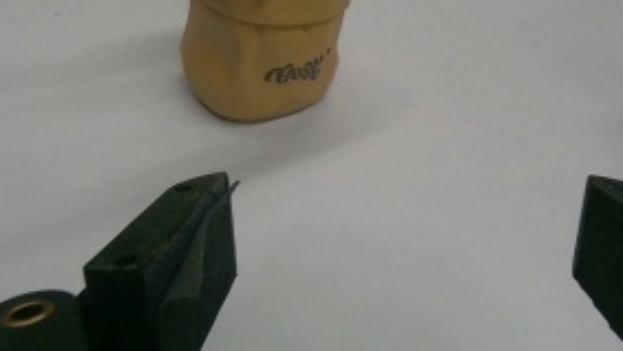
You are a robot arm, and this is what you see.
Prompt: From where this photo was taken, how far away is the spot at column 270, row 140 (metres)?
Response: Roughly 0.258 metres.

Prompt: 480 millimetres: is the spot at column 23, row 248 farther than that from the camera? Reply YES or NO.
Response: NO

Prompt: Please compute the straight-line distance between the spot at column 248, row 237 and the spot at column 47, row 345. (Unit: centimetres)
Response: Close to 15.5 centimetres.

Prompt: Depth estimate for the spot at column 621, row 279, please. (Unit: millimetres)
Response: 80 millimetres or so.

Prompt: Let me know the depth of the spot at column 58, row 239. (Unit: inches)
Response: It's roughly 7.9 inches from the lens.

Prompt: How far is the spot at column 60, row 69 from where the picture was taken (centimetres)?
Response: 26.9 centimetres, roughly.

